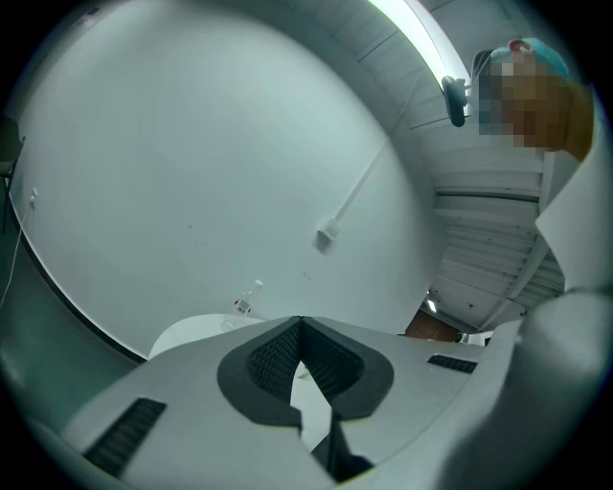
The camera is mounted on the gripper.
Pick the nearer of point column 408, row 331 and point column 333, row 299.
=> point column 333, row 299
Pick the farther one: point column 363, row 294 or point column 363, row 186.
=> point column 363, row 294
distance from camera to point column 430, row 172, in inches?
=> 45.7
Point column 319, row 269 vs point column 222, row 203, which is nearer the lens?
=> point column 222, row 203
